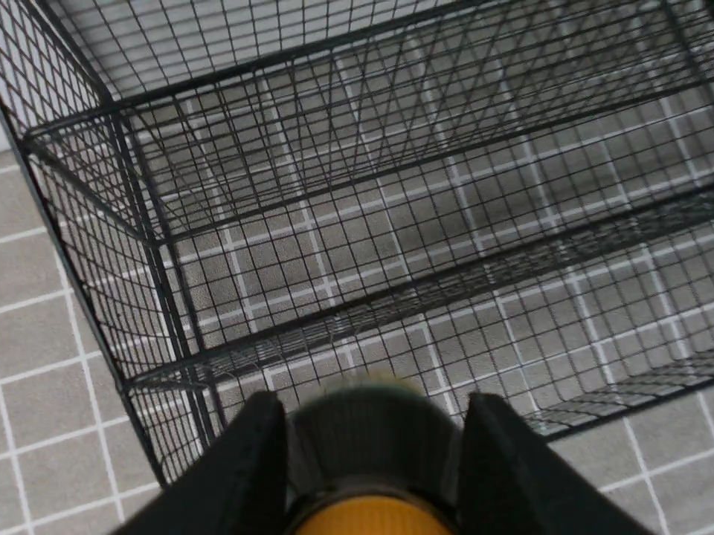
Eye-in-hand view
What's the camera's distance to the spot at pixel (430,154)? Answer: 41.3cm.
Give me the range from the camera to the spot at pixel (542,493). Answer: 8.2cm.
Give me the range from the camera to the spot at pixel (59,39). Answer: 30.1cm.
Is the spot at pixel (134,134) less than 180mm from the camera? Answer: No.
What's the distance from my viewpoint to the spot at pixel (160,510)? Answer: 7.8cm.
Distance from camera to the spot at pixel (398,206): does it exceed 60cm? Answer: No.
